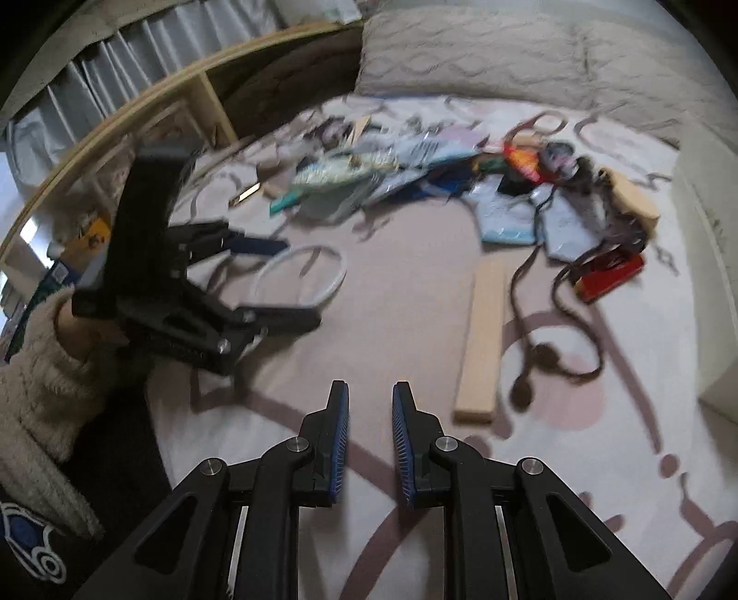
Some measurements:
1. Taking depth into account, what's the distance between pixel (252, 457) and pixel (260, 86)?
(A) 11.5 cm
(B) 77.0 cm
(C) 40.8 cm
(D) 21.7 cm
(B)
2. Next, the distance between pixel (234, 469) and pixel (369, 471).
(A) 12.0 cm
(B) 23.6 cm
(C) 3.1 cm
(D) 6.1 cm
(D)
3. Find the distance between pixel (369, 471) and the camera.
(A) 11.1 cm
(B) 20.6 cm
(A)
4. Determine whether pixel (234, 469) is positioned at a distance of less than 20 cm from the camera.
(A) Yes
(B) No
(A)
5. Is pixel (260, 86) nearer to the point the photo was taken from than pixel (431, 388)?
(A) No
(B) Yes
(A)
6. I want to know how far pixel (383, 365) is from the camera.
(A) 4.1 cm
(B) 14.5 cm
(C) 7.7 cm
(B)
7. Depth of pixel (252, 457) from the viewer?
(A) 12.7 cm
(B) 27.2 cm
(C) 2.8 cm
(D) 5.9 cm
(A)
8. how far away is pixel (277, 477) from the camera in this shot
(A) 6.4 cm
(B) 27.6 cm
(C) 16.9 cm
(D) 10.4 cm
(A)
